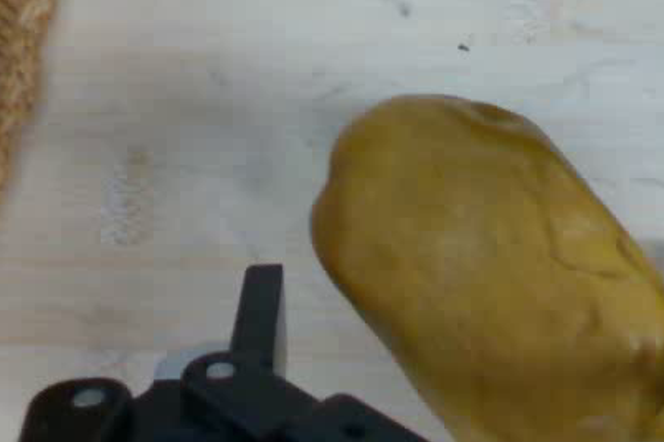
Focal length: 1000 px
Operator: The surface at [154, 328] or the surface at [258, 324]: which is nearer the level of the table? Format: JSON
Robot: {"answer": "surface at [154, 328]"}
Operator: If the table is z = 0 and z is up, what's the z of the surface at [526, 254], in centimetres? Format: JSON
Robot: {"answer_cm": 5.5}
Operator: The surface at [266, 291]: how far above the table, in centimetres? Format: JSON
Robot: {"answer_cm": 6.2}
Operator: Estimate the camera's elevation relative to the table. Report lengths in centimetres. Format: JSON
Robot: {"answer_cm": 22.8}
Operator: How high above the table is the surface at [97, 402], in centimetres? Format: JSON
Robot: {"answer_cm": 10.3}
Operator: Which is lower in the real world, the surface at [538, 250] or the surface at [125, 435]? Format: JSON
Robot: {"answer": "surface at [538, 250]"}
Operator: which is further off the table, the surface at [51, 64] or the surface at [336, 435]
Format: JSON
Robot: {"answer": "surface at [336, 435]"}
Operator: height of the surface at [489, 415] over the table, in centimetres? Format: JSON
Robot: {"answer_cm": 5.5}
